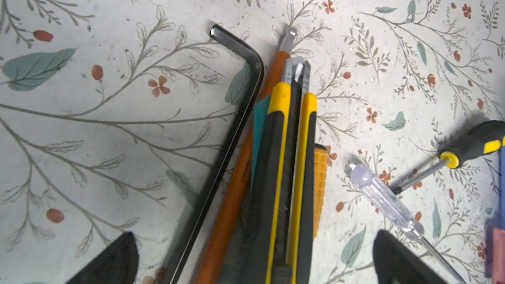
Looking down the gripper's axis, how far ahead of the tips is the black-and-yellow screwdriver seen at 490,135? Use a full sentence.
Moving straight along its axis, the tool tip reaches the level of the black-and-yellow screwdriver seen at 490,135 after 0.126 m.
My fingers vs the black-and-yellow screwdriver seen at 490,135: how far apart, left to right? Use a full sentence.
The side-to-side move that centers the gripper on the black-and-yellow screwdriver seen at 490,135 is 0.224 m right.
